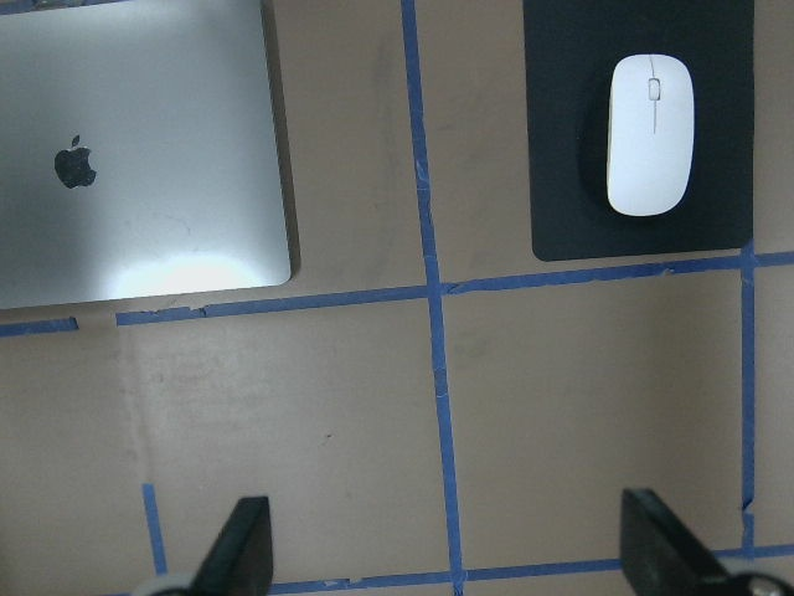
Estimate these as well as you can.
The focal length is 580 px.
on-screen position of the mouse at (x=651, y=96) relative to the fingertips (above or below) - above
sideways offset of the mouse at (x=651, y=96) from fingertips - 16.1 centimetres right
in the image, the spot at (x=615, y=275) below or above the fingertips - above
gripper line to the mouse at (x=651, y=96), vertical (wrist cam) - 16.9 centimetres up
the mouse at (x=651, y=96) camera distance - 39.7 centimetres
